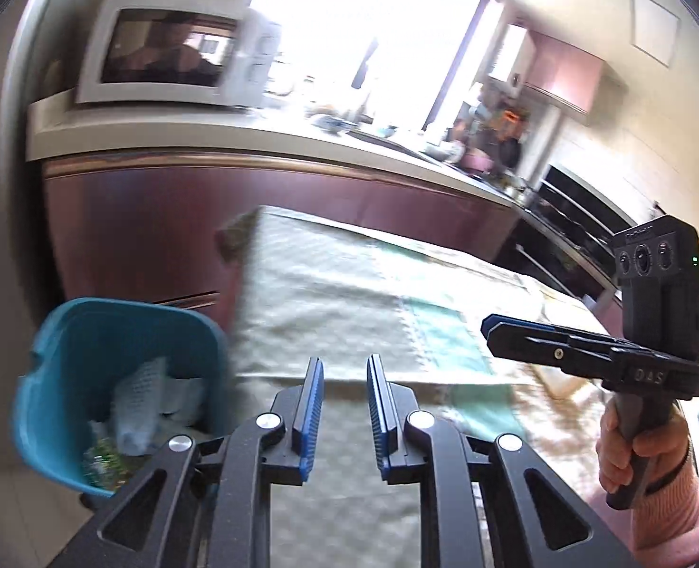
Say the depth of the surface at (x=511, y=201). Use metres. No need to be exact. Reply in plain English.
The distance from the camera to the surface at (x=511, y=201) is 1.59 metres.

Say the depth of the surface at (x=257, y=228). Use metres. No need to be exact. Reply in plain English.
The distance from the camera to the surface at (x=257, y=228) is 0.33 metres.

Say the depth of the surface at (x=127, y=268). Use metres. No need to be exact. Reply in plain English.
The distance from the camera to the surface at (x=127, y=268) is 0.41 metres.

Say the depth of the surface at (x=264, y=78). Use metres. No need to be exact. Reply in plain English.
The distance from the camera to the surface at (x=264, y=78) is 0.53 metres.

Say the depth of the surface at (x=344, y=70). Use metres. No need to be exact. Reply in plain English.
The distance from the camera to the surface at (x=344, y=70) is 1.09 metres.

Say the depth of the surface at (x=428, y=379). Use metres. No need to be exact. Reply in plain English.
The distance from the camera to the surface at (x=428, y=379) is 0.22 metres.

